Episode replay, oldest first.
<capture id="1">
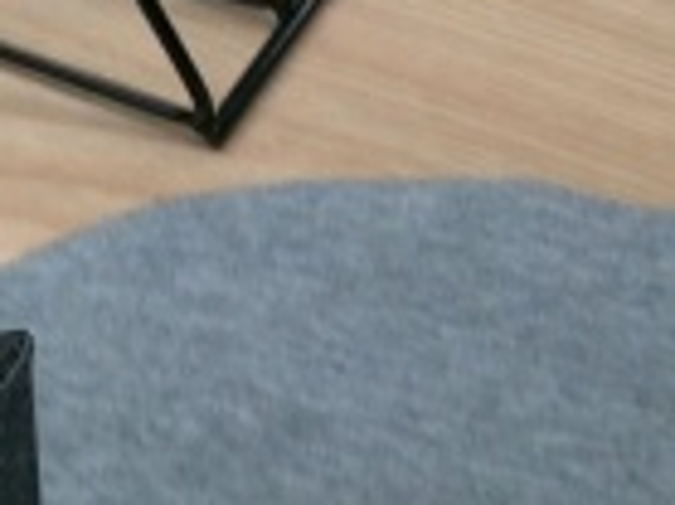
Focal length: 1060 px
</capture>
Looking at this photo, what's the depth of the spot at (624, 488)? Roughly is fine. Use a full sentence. The spot at (624, 488) has a depth from the camera of 6 inches.
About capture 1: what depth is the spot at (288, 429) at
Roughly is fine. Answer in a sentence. The camera's distance to the spot at (288, 429) comes out to 6 inches.
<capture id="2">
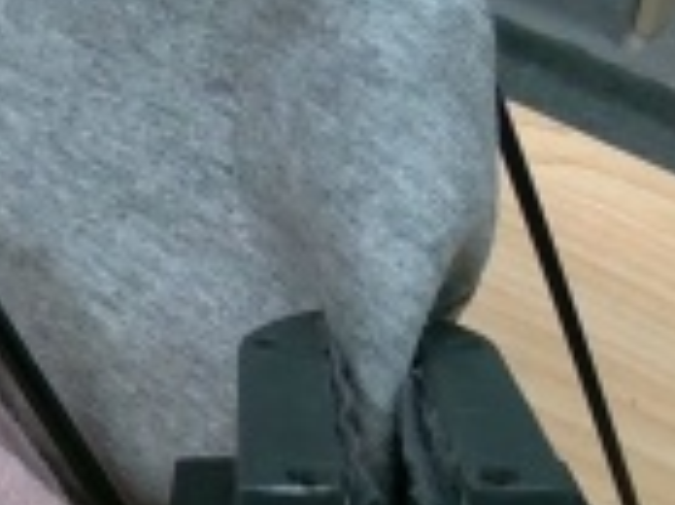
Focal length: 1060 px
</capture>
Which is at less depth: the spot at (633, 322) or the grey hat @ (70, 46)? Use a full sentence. The spot at (633, 322) and the grey hat @ (70, 46) differ in depth, and the closer of them is the grey hat @ (70, 46).
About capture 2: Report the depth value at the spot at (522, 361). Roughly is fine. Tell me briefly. The spot at (522, 361) is at a depth of 13 inches.
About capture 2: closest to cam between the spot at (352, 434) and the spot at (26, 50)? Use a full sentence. The nearer to the camera, of the spot at (352, 434) and the spot at (26, 50), is the spot at (352, 434).
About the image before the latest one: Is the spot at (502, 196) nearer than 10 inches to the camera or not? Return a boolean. True
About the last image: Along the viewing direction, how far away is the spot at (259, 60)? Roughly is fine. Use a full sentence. Seen from the camera, the spot at (259, 60) lies at a depth of 5 inches.
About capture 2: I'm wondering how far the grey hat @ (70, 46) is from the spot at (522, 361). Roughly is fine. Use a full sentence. From the spot at (522, 361) to the grey hat @ (70, 46) it is 9 inches.
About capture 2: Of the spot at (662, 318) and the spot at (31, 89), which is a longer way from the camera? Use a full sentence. Of the spot at (662, 318) and the spot at (31, 89), the camera is farther from the spot at (662, 318).
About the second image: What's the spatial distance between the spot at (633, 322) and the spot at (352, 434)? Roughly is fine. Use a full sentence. Going straight from the spot at (633, 322) to the spot at (352, 434) covers 10 inches.
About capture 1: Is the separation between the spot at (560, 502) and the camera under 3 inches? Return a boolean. False
